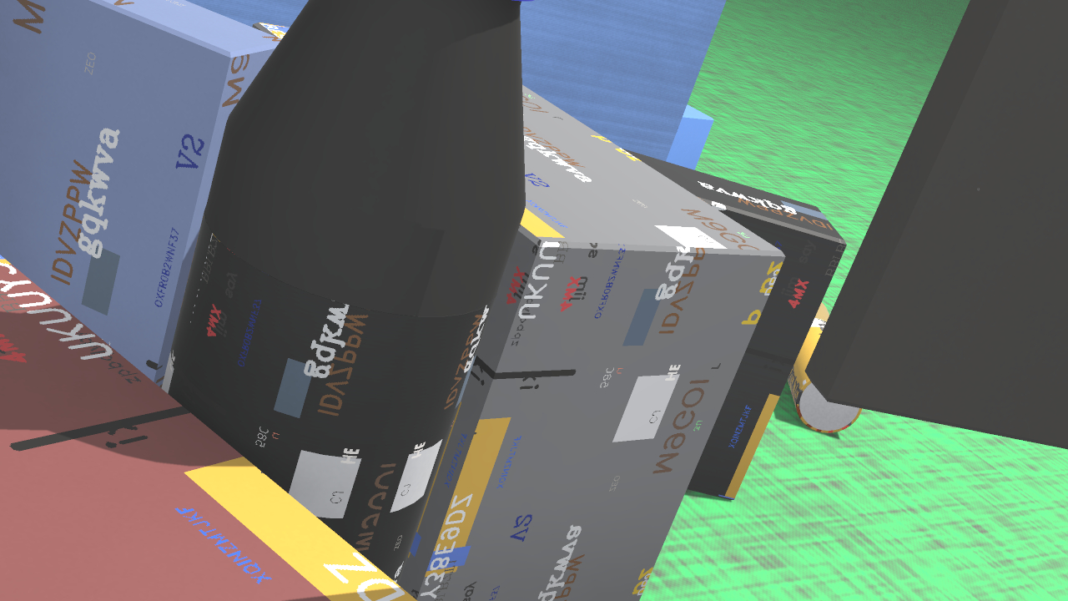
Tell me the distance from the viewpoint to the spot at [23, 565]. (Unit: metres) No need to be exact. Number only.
0.15

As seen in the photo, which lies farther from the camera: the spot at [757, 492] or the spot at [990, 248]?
spot at [757, 492]

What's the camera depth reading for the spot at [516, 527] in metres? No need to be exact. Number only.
0.25

